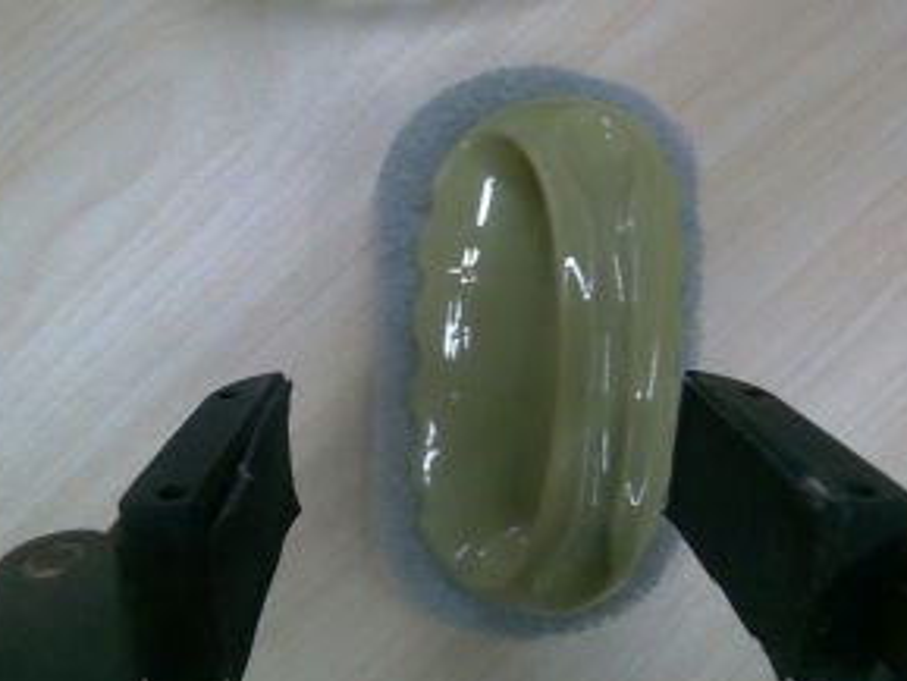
To grasp the glossy yellow-green handle at (x=547, y=318), the gripper must open about 5.3 centimetres.
The estimated depth of the glossy yellow-green handle at (x=547, y=318) from the camera is 13.9 centimetres.
The actual length of the glossy yellow-green handle at (x=547, y=318) is close to 10.7 centimetres.
From the lens, the sponge at (x=522, y=607) is about 15.1 centimetres away.
